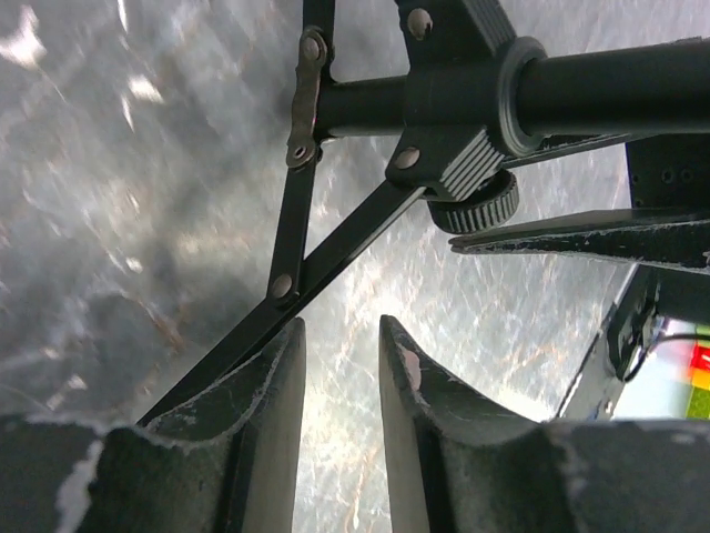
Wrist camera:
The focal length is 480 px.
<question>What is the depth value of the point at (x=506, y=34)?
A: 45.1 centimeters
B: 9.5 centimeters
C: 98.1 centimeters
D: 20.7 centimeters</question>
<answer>B: 9.5 centimeters</answer>
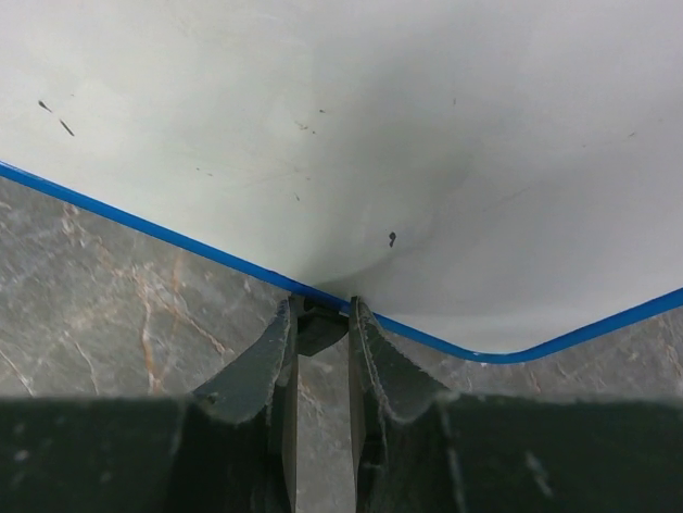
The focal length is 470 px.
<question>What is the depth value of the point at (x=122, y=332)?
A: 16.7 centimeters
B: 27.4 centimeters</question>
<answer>A: 16.7 centimeters</answer>
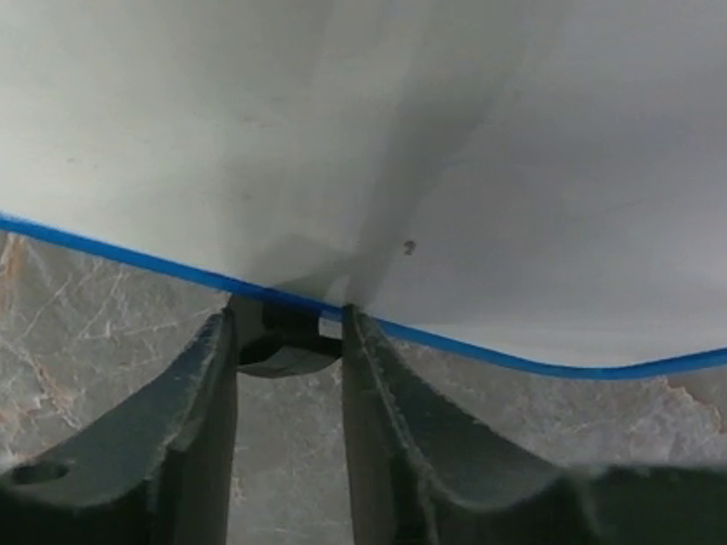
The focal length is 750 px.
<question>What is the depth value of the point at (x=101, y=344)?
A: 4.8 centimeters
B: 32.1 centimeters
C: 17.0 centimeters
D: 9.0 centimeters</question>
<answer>C: 17.0 centimeters</answer>
